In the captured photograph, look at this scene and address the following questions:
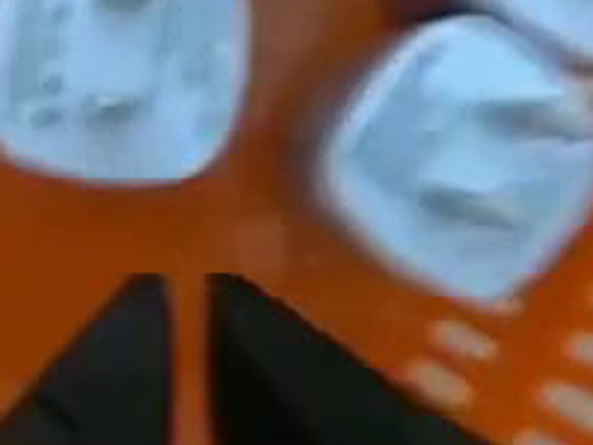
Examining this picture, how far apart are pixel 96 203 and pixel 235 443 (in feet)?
0.22

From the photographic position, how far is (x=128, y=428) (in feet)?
0.23

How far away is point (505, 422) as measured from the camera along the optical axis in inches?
5.43

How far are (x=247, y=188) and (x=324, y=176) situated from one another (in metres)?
0.03

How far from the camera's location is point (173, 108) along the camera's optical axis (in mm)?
110

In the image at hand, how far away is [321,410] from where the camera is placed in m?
0.07

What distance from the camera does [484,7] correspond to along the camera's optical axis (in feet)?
0.41

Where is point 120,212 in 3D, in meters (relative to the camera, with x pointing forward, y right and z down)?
(0.149, -0.028, -0.002)

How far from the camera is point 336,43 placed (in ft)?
0.51

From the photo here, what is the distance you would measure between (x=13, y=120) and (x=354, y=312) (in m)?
0.07

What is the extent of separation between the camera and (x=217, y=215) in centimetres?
15.3

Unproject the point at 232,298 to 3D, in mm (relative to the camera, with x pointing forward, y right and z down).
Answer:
(98, -7, 8)

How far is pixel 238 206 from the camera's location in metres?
0.15

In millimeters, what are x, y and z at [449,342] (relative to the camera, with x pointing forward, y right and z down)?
(155, 22, 18)

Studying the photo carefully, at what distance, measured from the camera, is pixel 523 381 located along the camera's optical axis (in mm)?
138

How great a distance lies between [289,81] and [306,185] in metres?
0.02
